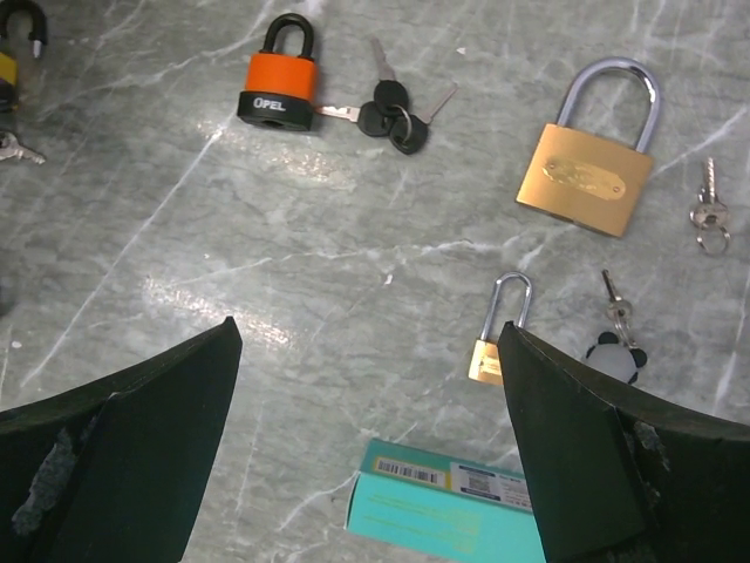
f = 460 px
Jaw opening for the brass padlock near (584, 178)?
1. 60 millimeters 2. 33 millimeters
1

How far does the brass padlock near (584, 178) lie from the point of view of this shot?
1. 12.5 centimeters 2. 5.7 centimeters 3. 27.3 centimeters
3

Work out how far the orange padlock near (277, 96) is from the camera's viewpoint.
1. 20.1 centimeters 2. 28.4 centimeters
2

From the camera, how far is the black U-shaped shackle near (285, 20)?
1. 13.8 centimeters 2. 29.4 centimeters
2

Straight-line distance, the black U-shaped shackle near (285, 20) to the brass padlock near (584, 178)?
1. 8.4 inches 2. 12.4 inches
1

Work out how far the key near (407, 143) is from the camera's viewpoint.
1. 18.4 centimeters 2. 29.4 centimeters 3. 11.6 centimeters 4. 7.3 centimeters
2

